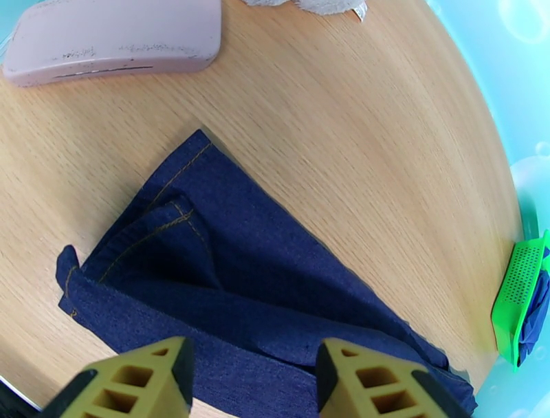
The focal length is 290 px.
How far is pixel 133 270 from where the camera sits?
172 mm

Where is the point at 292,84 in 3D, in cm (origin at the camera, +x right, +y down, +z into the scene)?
(2.7, -10.2, 21.5)

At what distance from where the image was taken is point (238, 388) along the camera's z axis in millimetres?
201

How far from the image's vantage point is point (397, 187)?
0.262m

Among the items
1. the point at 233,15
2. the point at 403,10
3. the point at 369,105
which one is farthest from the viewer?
the point at 403,10

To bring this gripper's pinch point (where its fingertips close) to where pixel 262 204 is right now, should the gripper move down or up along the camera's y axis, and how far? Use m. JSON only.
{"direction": "up", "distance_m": 0.053}

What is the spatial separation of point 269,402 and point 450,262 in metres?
0.283

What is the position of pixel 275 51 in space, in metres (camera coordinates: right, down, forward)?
(0.014, -0.131, 0.208)

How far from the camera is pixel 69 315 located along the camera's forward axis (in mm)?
161

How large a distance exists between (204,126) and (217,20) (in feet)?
0.255

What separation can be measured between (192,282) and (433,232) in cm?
27.2

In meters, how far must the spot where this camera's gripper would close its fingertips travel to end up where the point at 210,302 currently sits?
0.094

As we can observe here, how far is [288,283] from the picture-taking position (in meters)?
0.221

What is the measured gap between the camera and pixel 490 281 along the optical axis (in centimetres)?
38.4

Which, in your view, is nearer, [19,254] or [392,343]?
[19,254]

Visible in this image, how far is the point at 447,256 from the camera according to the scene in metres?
0.308

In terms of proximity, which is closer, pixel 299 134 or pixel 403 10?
pixel 299 134

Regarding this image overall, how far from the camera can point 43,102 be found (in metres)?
0.148

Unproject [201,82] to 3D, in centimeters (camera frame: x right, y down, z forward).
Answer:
(-4.1, -9.2, 18.9)

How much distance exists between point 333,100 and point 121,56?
0.173m

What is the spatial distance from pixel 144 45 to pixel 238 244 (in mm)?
150

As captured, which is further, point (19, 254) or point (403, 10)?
point (403, 10)

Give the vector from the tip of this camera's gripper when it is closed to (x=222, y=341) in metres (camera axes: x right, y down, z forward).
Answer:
(-0.027, 0.040, 0.092)

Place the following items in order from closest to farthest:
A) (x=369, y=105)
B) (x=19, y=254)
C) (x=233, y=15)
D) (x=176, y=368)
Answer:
1. (x=176, y=368)
2. (x=19, y=254)
3. (x=233, y=15)
4. (x=369, y=105)

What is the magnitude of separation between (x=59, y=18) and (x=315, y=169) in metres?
0.232

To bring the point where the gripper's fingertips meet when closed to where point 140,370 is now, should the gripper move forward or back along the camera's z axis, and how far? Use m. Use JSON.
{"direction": "back", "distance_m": 0.022}

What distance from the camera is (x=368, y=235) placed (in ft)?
0.823
